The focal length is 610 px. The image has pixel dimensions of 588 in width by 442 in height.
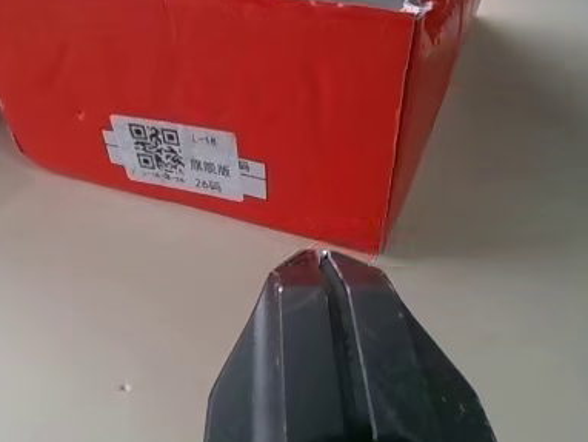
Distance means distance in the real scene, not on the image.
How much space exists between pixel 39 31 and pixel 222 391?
156 millimetres

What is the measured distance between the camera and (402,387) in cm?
6.4

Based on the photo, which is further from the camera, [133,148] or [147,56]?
[133,148]

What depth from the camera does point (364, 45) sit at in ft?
0.519

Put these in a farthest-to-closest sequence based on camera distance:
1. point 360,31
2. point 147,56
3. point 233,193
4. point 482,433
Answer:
point 233,193 → point 147,56 → point 360,31 → point 482,433

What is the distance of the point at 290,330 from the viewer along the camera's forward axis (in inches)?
2.74

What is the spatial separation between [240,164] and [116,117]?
45mm

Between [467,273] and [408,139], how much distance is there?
0.156 feet

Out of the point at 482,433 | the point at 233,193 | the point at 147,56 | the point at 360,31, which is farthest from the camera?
the point at 233,193

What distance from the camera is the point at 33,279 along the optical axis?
0.189 meters

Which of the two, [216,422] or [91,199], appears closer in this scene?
[216,422]

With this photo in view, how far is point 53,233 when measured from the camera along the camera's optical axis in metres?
0.205

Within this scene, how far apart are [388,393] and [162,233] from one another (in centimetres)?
15.4

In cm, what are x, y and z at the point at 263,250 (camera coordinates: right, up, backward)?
(-1.0, -1.0, -20.0)

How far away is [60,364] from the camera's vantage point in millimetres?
166

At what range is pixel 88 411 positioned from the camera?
155mm

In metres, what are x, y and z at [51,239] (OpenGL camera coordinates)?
(-0.082, -0.006, -0.203)

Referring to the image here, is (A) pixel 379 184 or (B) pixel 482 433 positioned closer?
(B) pixel 482 433

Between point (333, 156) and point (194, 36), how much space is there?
5.2 cm

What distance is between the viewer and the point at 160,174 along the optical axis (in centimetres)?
21.0

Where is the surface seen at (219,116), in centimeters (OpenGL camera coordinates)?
(-2.3, 3.2, -18.6)

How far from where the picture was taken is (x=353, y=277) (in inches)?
3.11

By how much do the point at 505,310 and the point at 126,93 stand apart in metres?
0.134
